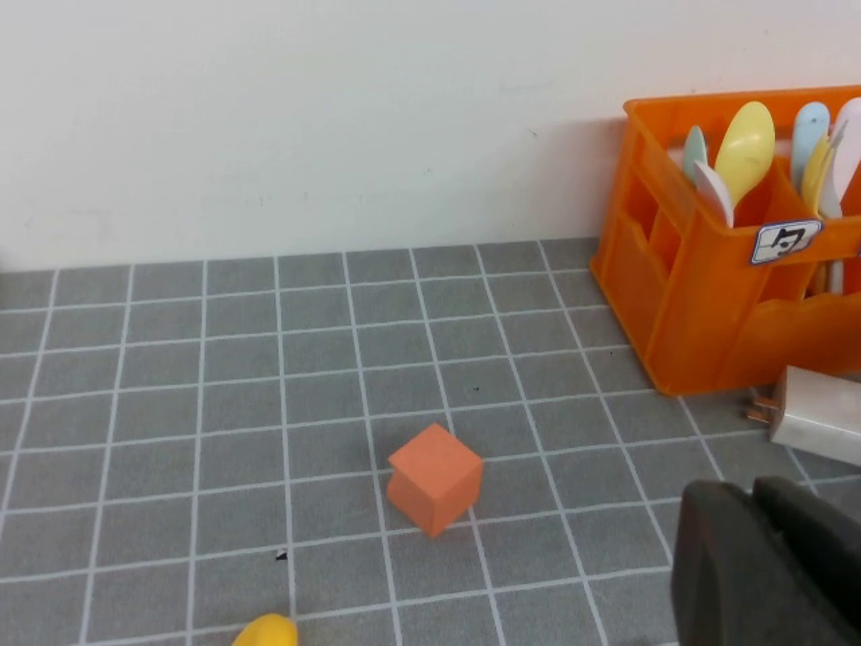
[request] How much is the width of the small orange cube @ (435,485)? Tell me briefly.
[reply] The span of the small orange cube @ (435,485) from edge to edge is 5.1cm.
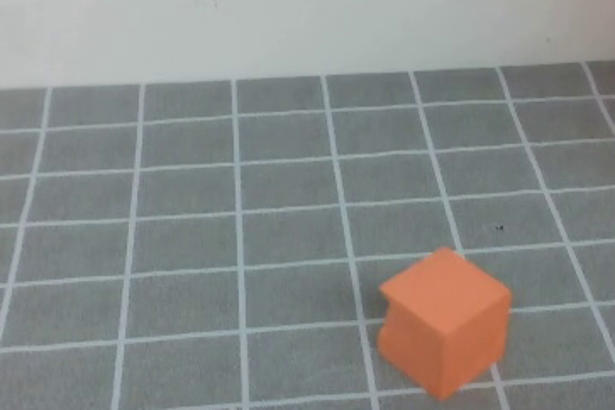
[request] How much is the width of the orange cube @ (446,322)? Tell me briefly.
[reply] The span of the orange cube @ (446,322) from edge to edge is 5.5cm.
